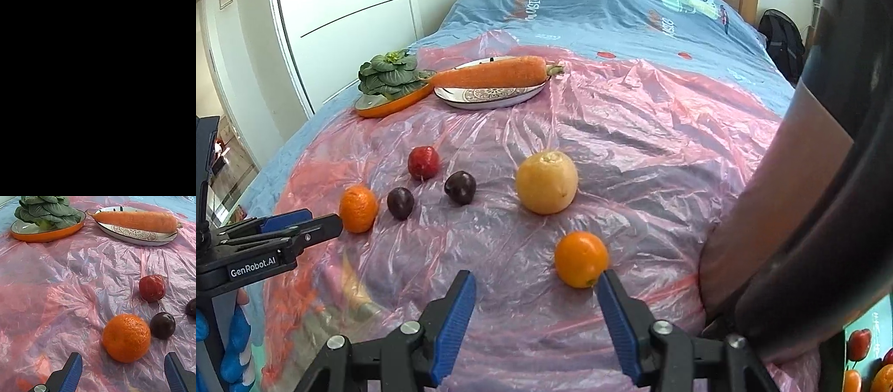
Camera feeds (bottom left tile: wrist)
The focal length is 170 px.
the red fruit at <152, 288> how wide about 1.3 inches
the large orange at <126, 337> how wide about 1.8 inches
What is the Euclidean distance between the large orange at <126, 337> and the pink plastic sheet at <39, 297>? about 4.1 inches
